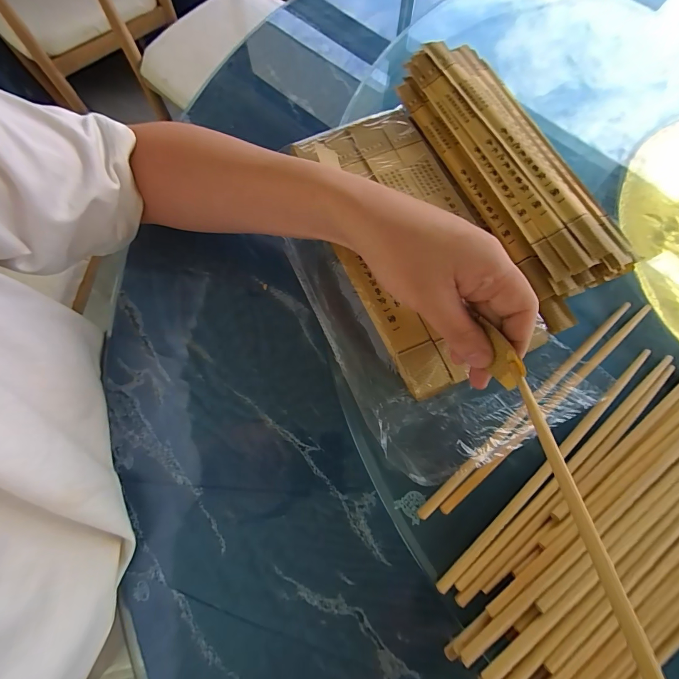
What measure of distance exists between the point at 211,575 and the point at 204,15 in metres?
1.271

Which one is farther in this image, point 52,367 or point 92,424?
point 92,424

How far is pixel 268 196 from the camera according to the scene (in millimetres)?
249

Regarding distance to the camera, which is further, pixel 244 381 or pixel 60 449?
pixel 244 381

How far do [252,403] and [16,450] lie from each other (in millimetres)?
159

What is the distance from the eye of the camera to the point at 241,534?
11.01 inches

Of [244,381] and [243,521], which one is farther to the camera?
[244,381]

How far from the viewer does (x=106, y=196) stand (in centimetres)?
25.6

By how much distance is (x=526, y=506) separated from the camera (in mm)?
250

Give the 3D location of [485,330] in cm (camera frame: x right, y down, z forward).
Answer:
(9.6, -0.6, 21.9)

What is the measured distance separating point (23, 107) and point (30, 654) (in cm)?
34.2

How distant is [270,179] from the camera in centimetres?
24.1

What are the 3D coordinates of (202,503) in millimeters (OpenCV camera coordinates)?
(-116, 139, 285)

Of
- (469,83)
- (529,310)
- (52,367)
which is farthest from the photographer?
(469,83)

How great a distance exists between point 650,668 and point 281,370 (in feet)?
0.910

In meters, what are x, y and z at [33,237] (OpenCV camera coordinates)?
(-0.213, -0.071, 0.233)

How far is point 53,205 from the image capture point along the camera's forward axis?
0.229 meters

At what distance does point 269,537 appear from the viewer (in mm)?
279

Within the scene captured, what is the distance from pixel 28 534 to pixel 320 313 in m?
0.243

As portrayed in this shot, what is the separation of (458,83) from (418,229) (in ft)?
0.723

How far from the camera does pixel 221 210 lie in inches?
10.80

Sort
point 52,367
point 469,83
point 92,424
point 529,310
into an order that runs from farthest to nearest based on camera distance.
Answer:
point 469,83 → point 92,424 → point 52,367 → point 529,310

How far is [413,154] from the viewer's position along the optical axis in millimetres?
328
